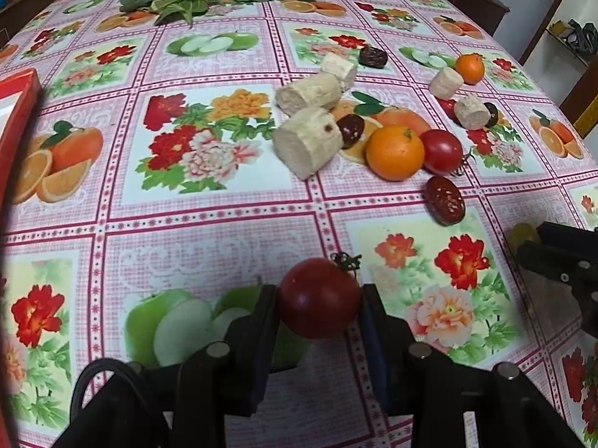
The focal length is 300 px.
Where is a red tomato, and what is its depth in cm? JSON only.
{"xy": [319, 297], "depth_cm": 10.3}
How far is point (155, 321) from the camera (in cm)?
11.4
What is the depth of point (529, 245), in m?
0.15
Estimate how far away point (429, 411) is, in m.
0.06
